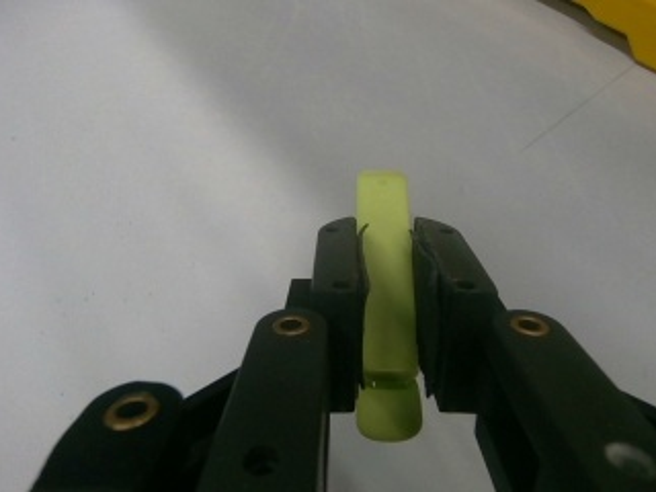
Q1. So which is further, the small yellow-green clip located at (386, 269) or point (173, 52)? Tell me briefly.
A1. That's point (173, 52).

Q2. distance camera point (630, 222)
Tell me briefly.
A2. Approximately 6 in.

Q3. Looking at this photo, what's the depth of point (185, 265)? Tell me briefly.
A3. It's 6 in away.

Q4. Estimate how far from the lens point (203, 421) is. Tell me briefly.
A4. That's 3 in.

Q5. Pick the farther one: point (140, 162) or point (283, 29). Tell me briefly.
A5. Point (283, 29) is deeper.

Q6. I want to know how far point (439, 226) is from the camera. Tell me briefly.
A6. About 4 in.

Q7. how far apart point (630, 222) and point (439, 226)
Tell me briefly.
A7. That's roughly 3 in.

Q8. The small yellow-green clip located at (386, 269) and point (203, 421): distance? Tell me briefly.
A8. About 2 in, straight-line.

